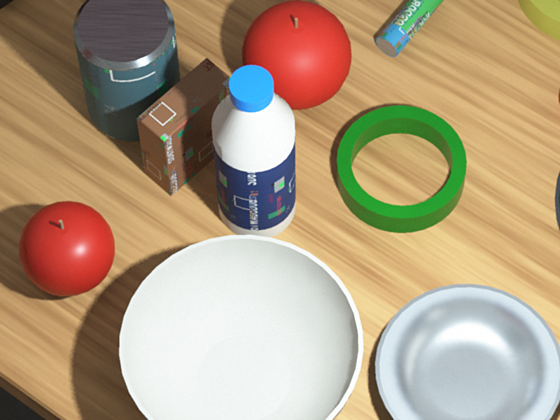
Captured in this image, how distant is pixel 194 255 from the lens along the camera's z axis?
138.8cm

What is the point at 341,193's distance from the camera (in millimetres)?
1468

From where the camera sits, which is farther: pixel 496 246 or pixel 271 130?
pixel 496 246

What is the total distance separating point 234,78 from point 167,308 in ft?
0.60

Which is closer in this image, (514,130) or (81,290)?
(81,290)

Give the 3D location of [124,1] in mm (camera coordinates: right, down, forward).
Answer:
(-114, -153, 1427)

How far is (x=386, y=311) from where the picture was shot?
142.7cm

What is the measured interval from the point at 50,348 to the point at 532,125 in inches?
15.97

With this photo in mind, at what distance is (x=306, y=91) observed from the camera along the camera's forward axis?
1.46 meters

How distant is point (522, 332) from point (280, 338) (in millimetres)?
174

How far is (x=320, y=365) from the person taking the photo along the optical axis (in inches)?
54.81

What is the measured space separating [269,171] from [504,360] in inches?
8.59

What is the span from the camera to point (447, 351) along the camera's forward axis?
55.37 inches

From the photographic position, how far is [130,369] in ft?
4.44

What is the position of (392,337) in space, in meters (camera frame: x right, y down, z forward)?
(0.080, 0.091, 1.392)

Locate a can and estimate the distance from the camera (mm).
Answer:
(124, 60), 1403 mm

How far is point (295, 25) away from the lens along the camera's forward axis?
1450 mm
